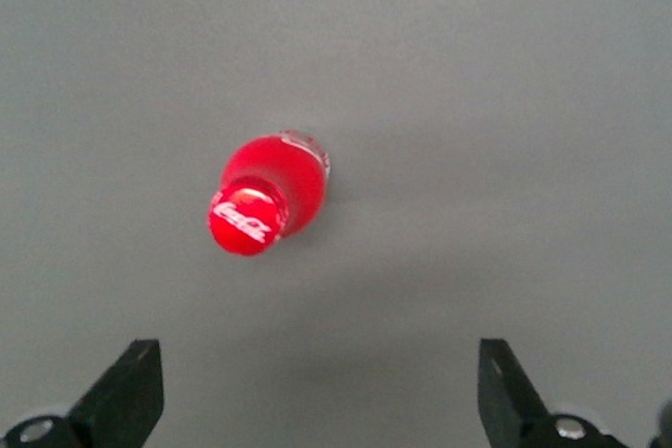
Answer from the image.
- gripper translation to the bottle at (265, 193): Left by 0.02 metres, up by 0.04 metres, forward by 0.04 metres
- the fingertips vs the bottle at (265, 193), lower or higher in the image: Lower
